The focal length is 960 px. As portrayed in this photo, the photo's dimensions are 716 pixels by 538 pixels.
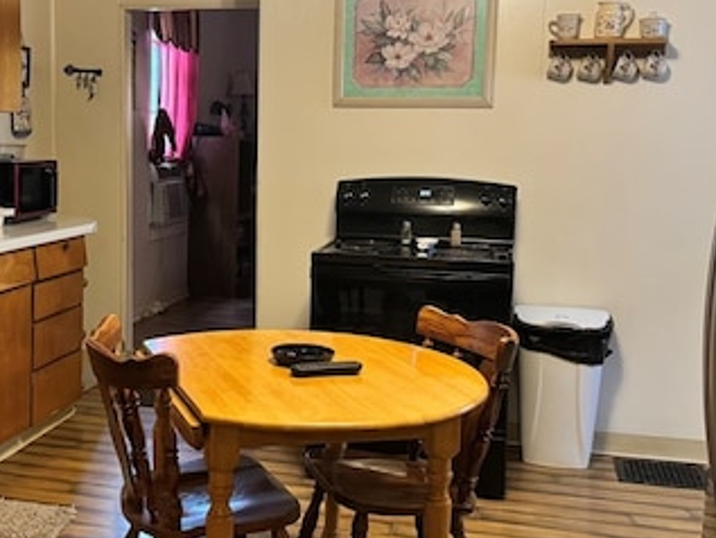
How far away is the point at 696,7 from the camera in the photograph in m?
4.12

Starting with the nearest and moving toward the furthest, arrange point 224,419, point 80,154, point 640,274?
point 224,419, point 640,274, point 80,154

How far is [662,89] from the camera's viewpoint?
417 centimetres

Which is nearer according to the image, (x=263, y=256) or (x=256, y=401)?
(x=256, y=401)

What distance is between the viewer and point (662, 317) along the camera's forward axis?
4.30 m

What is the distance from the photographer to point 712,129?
4.18m

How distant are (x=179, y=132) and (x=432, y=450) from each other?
16.3 feet

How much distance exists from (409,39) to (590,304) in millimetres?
1394

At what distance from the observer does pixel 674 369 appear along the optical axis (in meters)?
4.32

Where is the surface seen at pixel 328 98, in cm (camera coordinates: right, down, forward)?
(-14, -78, 438)

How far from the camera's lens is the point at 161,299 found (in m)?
6.83

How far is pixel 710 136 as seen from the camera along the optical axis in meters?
4.18

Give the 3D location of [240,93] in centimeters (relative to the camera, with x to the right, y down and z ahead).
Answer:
(-98, -146, 790)

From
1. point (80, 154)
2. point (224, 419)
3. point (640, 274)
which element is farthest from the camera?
point (80, 154)

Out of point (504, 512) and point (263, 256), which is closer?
point (504, 512)

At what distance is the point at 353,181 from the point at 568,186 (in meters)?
0.92

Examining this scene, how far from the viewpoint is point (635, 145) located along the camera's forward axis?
4226mm

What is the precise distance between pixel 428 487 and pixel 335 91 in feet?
7.89

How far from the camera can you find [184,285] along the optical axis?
7428 mm

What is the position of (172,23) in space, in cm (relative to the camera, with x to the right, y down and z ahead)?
(-130, -173, 661)

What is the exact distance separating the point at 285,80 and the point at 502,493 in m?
2.03

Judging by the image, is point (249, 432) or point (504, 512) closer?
point (249, 432)

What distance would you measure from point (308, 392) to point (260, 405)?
0.17m
